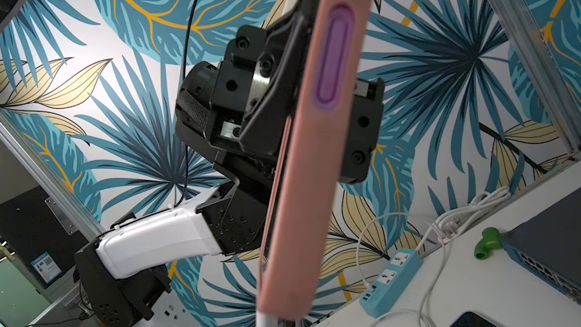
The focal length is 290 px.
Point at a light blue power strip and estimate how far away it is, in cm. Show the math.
Location: (377, 301)
Endpoints: (367, 314), (415, 250)
Span in the image = sqrt((415 - 367)**2 + (314 - 250)**2) = 80 px
Actual span ~ 16.5 cm
Depth = focal length * actual span / span in the image = 290 * 16.5 / 80 = 59.8 cm
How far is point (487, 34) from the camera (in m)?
0.602
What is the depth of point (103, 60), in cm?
65.5
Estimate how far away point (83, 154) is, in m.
0.719
